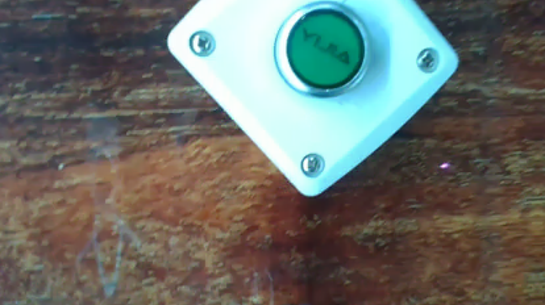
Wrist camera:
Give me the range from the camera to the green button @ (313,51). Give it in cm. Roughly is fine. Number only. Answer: 18
